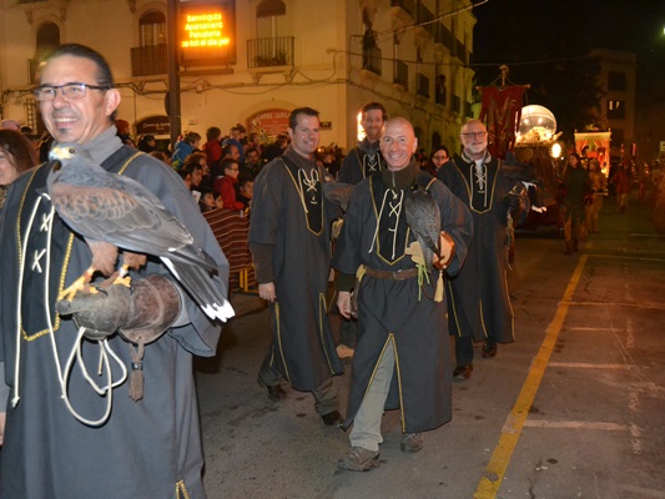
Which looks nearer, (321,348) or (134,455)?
(134,455)

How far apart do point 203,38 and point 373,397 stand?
1745cm

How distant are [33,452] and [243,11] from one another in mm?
21588

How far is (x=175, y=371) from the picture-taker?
242 centimetres

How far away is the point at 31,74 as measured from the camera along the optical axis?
24192 millimetres

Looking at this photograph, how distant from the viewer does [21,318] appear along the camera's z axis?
2.25 m

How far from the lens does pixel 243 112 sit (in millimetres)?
22441

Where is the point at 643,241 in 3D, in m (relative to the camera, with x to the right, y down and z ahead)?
(7.93, -0.21, 17.41)

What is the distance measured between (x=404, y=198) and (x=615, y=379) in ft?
10.3

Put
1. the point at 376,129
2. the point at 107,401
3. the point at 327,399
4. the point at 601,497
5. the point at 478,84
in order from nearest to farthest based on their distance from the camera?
the point at 107,401, the point at 601,497, the point at 327,399, the point at 376,129, the point at 478,84

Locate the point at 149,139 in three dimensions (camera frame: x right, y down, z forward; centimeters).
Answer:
(-325, -196, 1194)

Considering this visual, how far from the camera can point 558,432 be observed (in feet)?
16.4

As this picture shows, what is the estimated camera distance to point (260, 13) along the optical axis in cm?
2200

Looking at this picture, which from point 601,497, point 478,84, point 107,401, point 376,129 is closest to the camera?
point 107,401

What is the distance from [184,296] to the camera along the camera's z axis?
2.29 meters

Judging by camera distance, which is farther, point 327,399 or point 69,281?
point 327,399

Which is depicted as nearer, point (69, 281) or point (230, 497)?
point (69, 281)

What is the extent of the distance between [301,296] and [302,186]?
33.4 inches

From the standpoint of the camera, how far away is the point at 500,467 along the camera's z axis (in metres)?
4.43

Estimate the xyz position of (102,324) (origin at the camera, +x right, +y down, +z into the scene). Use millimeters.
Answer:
(-682, 224, 1999)

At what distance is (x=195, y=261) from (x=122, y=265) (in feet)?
0.80

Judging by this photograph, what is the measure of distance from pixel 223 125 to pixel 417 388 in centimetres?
1945

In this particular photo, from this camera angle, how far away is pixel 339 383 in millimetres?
6170
